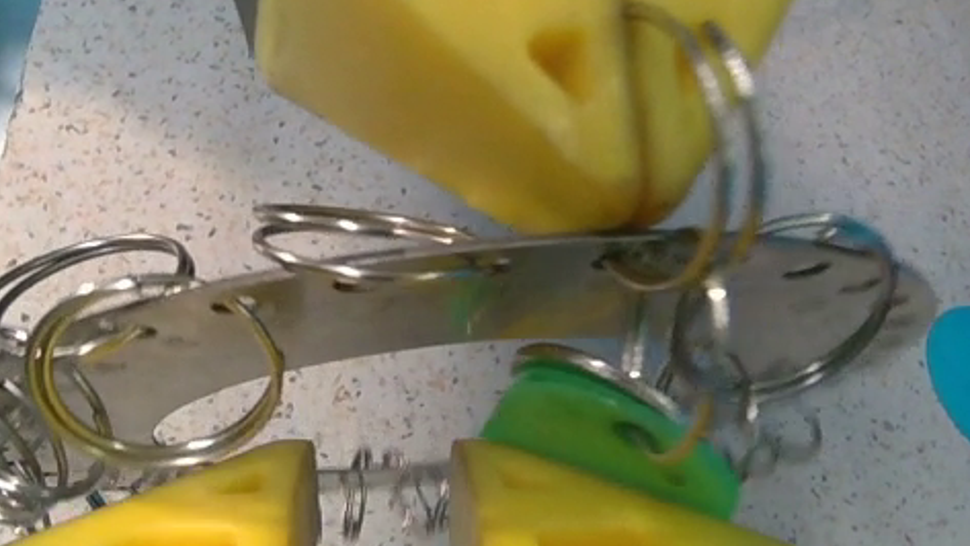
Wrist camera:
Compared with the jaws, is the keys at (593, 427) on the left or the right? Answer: right
